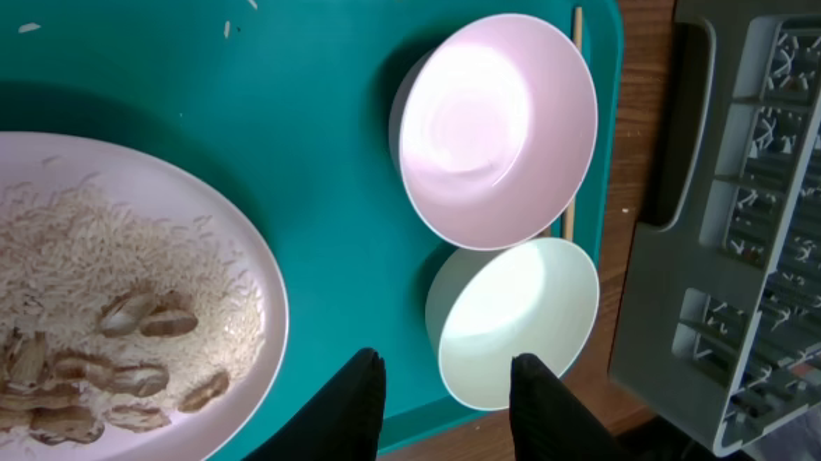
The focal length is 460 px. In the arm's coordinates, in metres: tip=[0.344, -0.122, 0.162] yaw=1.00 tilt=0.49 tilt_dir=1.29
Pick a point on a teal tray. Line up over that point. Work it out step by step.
Teal tray: pixel (256, 106)
Where the gripper would land: (301, 182)
Offset right in the picture ≈ -0.018 m
Offset up in the picture ≈ 0.039 m
Picture right, in the arm's axes = (cos(yaw), sin(yaw)) = (cos(1.00), sin(1.00)) = (0.540, 0.841)
Picture up, in the arm's axes = (-sin(yaw), cos(yaw)) = (-0.841, 0.540)
Move = offset right · picture right + offset up · picture up = -0.018 · (0.540, 0.841) + 0.039 · (-0.841, 0.540) = (-0.043, 0.006) m
New position = tip + move = (0.344, -0.122) + (-0.043, 0.006) = (0.301, -0.116) m
Length of the move = √((-0.043)² + 0.006²) = 0.043 m
Lined up before moving (within 0.02 m)? 0.043 ≥ 0.02, so no
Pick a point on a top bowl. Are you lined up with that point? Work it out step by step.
Top bowl: pixel (493, 125)
Where the gripper would land: (301, 182)
Offset right in the picture ≈ 0.114 m
Offset up in the picture ≈ 0.024 m
Picture right, in the arm's axes = (cos(yaw), sin(yaw)) = (cos(1.00), sin(1.00)) = (0.540, 0.841)
Picture up, in the arm's axes = (-sin(yaw), cos(yaw)) = (-0.841, 0.540)
Move = offset right · picture right + offset up · picture up = 0.114 · (0.540, 0.841) + 0.024 · (-0.841, 0.540) = (0.041, 0.109) m
New position = tip + move = (0.344, -0.122) + (0.041, 0.109) = (0.385, -0.013) m
Length of the move = √(0.041² + 0.109²) = 0.116 m
Lined up (within 0.02 m)? 0.116 ≥ 0.02, so no
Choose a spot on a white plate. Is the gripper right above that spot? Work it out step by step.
White plate: pixel (45, 159)
Where the gripper would land: (301, 182)
Offset right in the picture ≈ -0.100 m
Offset up in the picture ≈ 0.023 m
Picture right, in the arm's axes = (cos(yaw), sin(yaw)) = (cos(1.00), sin(1.00)) = (0.540, 0.841)
Picture up, in the arm's axes = (-sin(yaw), cos(yaw)) = (-0.841, 0.540)
Move = offset right · picture right + offset up · picture up = -0.100 · (0.540, 0.841) + 0.023 · (-0.841, 0.540) = (-0.073, -0.072) m
New position = tip + move = (0.344, -0.122) + (-0.073, -0.072) = (0.271, -0.194) m
Length of the move = √((-0.073)² + (-0.072)²) = 0.103 m
Lined up (within 0.02 m)? 0.103 ≥ 0.02, so no
